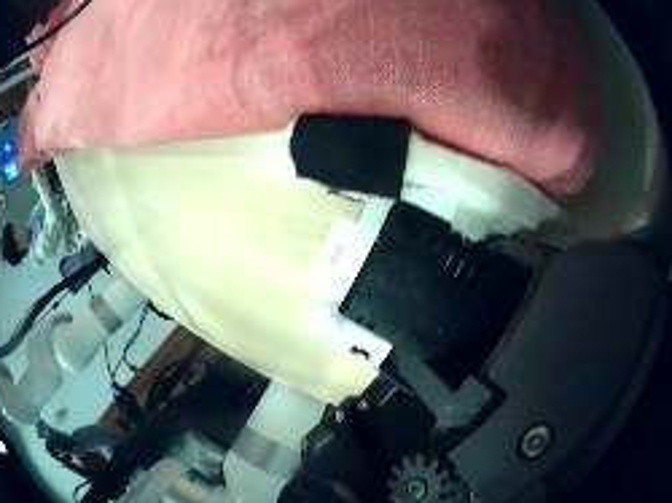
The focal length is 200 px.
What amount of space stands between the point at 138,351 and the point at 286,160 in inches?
82.65

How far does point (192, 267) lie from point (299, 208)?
0.375ft

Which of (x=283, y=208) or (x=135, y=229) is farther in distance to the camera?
(x=135, y=229)

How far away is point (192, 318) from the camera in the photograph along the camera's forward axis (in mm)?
218

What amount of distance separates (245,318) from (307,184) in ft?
0.420

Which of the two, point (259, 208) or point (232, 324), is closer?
point (259, 208)

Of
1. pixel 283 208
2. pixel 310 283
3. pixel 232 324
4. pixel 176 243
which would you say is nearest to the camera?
pixel 283 208

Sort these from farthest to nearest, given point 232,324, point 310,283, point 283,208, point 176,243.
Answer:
1. point 232,324
2. point 176,243
3. point 310,283
4. point 283,208

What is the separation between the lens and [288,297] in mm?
109

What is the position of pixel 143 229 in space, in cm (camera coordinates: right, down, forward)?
(-16.6, -1.4, 12.7)

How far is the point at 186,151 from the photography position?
0.224 feet

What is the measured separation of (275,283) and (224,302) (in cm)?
7.2

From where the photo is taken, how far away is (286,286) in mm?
103

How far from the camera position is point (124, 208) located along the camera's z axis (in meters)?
0.119

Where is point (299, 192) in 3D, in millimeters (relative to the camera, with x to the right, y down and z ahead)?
(-12, -21, 68)

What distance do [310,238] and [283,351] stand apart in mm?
130

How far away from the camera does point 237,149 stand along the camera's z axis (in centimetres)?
6.2

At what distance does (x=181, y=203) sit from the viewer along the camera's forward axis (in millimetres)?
90

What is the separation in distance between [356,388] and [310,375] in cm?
4.6

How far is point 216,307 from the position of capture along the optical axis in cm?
15.8

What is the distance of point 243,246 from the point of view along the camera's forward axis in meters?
0.094

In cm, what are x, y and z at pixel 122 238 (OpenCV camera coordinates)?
(-26.5, -0.9, 16.6)

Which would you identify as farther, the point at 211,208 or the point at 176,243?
the point at 176,243
